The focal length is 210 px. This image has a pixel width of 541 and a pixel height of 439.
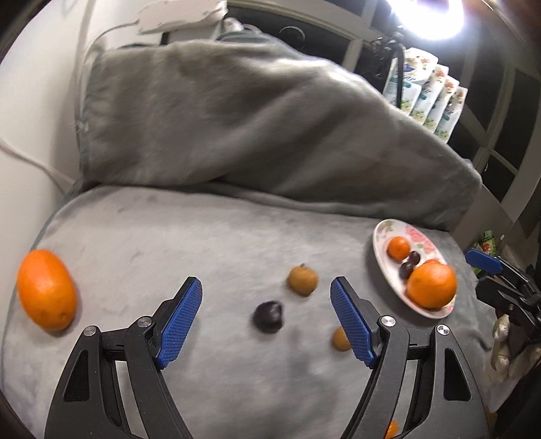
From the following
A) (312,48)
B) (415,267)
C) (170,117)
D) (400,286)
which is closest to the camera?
(170,117)

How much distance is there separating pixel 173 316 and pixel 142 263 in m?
0.125

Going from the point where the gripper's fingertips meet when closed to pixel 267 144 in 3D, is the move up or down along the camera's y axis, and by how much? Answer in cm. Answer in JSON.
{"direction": "up", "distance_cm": 12.9}

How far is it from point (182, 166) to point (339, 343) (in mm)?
259

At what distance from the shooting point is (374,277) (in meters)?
0.237

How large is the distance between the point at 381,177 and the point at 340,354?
26.2cm

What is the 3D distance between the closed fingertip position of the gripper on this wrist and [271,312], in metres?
0.047

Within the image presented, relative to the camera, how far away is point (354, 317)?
0.270 feet

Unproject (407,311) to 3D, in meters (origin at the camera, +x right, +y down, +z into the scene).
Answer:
(0.180, 0.111, 0.204)

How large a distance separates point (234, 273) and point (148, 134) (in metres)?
0.198

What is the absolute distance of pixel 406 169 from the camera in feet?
0.924

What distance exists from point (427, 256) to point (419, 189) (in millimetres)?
130

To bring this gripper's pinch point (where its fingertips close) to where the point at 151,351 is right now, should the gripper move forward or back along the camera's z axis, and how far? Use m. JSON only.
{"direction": "back", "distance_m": 0.071}

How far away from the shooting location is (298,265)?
22.5cm

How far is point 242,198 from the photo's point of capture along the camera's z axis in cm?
28.9

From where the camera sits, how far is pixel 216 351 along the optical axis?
5.45 inches

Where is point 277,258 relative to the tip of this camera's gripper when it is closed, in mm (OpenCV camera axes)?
(12, 2, 95)

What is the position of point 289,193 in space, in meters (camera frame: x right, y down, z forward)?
(0.034, -0.047, 0.307)

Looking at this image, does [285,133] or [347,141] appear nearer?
[285,133]

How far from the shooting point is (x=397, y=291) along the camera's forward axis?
0.624 feet

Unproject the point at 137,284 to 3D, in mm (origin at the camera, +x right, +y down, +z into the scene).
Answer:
(-117, 55, 157)

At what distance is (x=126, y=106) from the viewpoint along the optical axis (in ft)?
0.587

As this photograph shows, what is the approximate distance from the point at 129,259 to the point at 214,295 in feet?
0.305

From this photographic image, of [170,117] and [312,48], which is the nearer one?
[170,117]

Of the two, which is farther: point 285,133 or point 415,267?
point 415,267

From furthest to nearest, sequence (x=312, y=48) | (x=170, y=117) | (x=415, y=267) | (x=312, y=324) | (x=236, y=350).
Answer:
(x=312, y=48) → (x=415, y=267) → (x=170, y=117) → (x=312, y=324) → (x=236, y=350)

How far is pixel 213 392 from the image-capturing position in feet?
0.367
